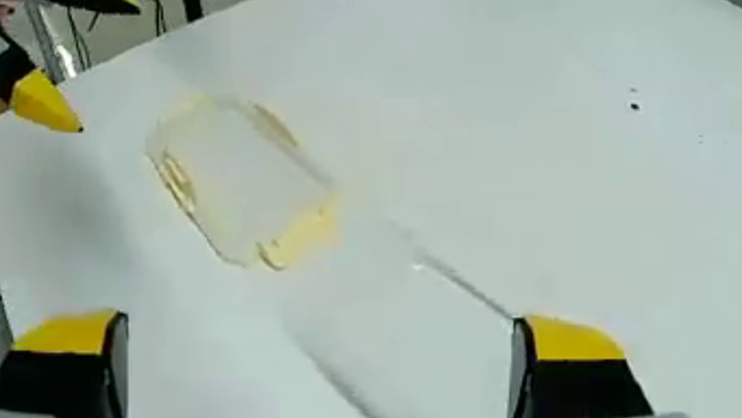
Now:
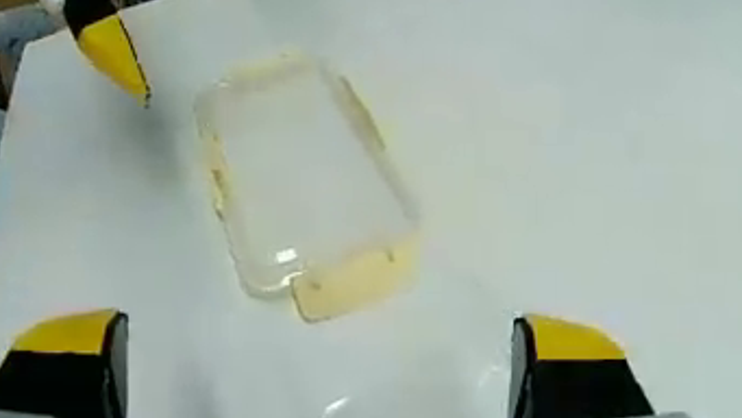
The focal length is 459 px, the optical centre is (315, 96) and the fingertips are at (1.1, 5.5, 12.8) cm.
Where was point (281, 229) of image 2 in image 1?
[240, 214]
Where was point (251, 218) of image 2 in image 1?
[215, 211]
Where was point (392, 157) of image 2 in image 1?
[312, 155]
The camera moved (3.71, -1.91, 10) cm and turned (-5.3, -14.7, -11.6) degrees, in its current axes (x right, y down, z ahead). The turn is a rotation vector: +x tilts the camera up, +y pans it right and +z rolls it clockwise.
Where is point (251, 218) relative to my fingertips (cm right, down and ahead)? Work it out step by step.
Same point in image 1: (215, 211)
Lens distortion: small
Corrected for the turn = (215, 211) rotated by (5.3, 14.7, 11.6) degrees = (318, 155)
Parallax in x = 318 - 251 = 67 px
Pixels from centre = 318 - 315 = 3 px
Depth = (focal length * move right - pixels from centre * move ahead) / parallax = (459 * 3.71 - 3 * 10) / 67 = (1702.89 - 30) / 67 = 1672.89 / 67 = 25.0 cm
Right of the camera ≈ -3.6 cm
Down from the camera ≈ 6.8 cm
Offset = (right, down, depth) - fingertips = (-3.6, 6.8, 25.0) - (1.1, 5.5, 12.8) = (-4.7, 1.3, 12.2) cm
Is that point where the fingertips would close? no
